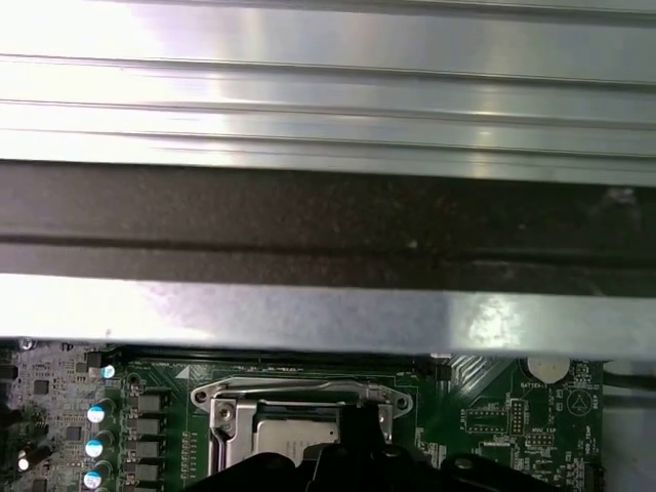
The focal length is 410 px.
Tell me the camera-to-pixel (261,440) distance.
7.1 in

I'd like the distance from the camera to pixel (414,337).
1.7 in

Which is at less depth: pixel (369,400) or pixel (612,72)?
pixel (369,400)

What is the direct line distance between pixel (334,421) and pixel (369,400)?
0.7 in

